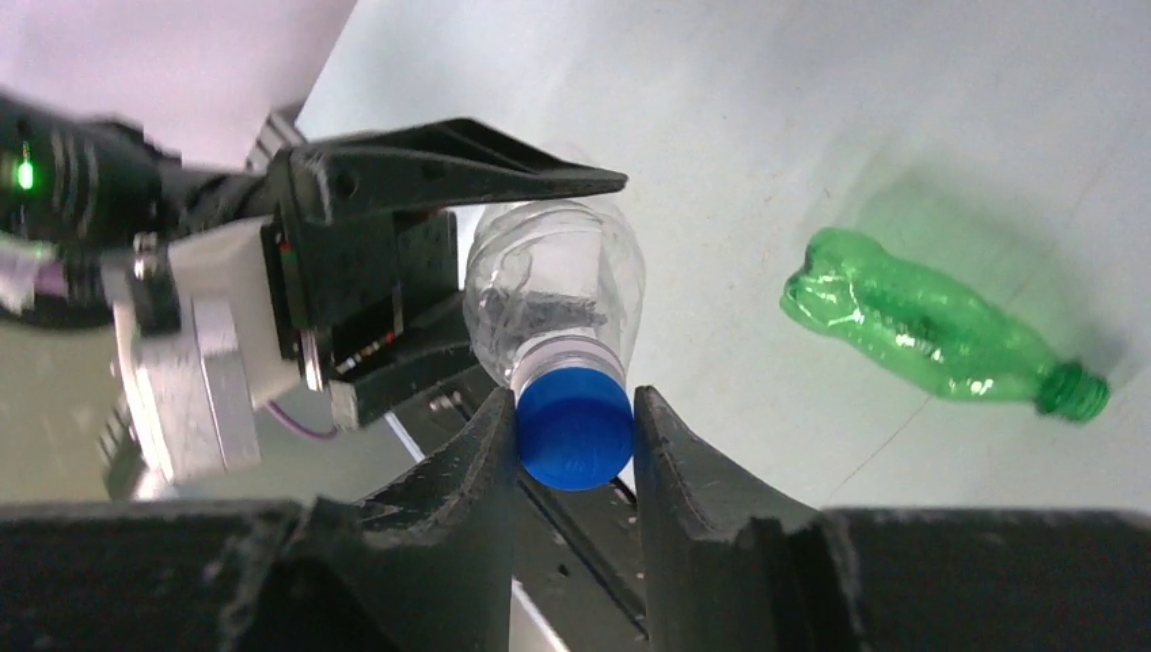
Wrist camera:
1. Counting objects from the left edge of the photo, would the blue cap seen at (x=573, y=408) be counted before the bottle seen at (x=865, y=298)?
yes
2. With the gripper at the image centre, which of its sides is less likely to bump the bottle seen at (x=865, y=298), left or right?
left
